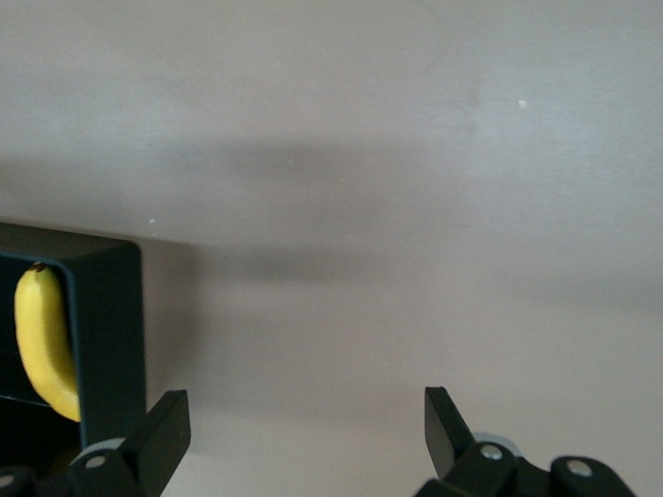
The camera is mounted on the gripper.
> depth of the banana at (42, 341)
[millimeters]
402
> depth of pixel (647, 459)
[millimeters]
366
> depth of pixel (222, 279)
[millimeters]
397
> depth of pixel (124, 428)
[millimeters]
408
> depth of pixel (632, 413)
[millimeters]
358
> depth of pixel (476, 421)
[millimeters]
386
